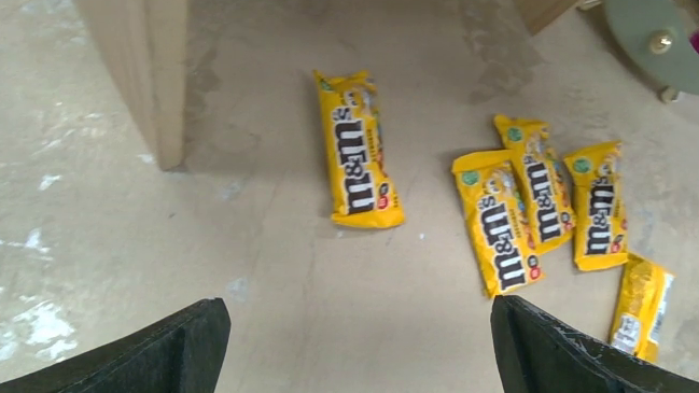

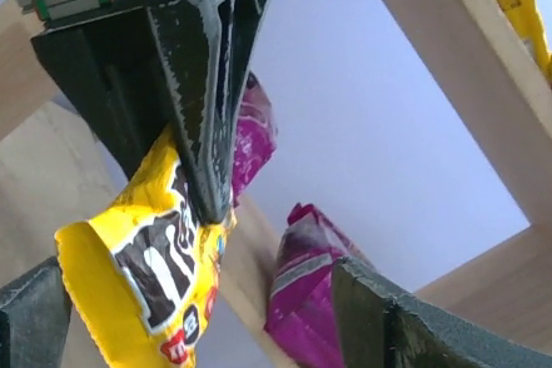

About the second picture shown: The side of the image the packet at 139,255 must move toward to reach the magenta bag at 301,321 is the right.
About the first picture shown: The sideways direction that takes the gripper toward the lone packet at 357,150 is left.
